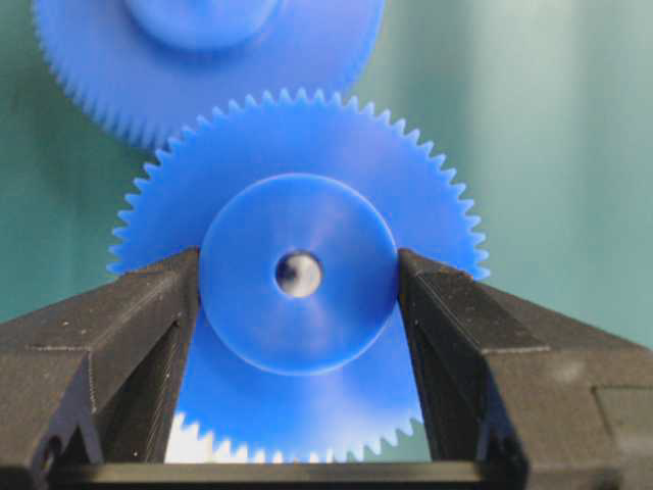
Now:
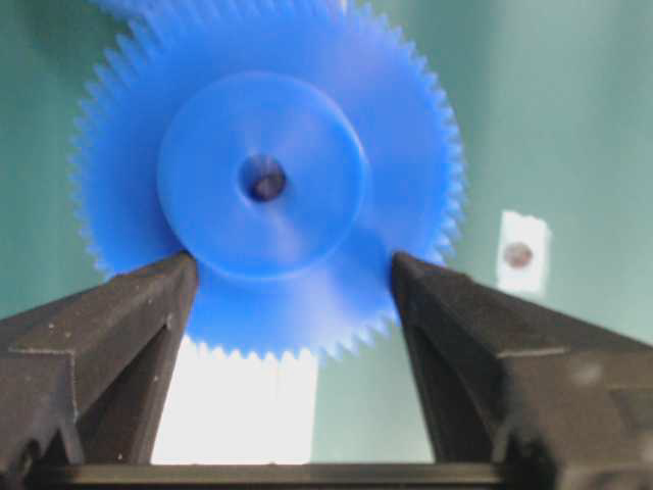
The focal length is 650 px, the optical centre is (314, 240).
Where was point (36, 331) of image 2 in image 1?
on the gripper
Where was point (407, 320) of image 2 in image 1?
on the gripper
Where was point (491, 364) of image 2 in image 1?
on the gripper
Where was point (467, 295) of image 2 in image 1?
on the gripper
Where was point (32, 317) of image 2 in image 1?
on the gripper
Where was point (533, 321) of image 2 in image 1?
on the gripper
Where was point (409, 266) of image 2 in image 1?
on the gripper
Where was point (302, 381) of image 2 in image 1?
hidden
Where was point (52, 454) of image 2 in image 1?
on the gripper
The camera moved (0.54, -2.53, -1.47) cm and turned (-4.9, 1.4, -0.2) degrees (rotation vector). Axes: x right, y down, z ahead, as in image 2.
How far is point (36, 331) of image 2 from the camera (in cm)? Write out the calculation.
Same point in image 1: it moves with the camera, so can't triangulate
Depth by eye ≈ 10.6 cm
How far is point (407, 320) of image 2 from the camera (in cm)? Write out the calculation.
Same point in image 1: it moves with the camera, so can't triangulate
Depth by eye ≈ 15.5 cm
